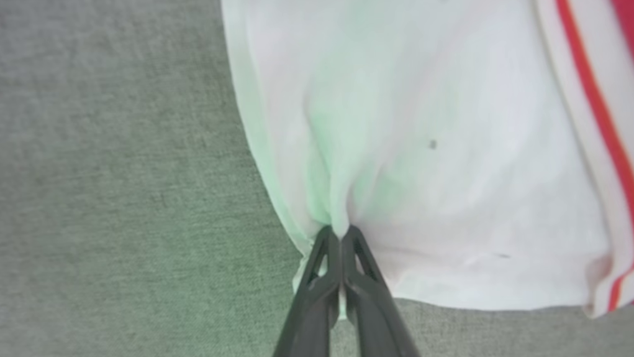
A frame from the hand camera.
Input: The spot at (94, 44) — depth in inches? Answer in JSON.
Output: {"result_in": 3.5}
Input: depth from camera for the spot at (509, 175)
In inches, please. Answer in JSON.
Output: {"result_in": 3.6}
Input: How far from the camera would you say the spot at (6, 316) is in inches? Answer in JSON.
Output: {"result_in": 4.6}
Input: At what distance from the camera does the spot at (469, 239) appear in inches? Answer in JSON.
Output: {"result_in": 3.9}
